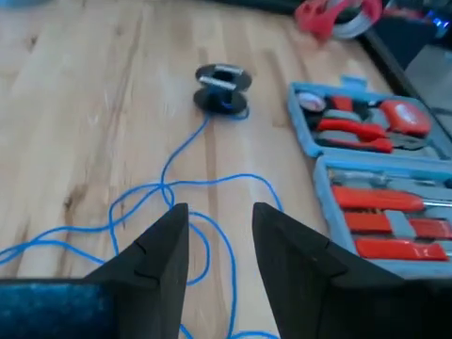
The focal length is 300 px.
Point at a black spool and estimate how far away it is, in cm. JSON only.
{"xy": [226, 80], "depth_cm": 36.5}
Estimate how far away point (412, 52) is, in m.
2.18
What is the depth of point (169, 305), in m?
0.07
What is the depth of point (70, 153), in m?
0.30
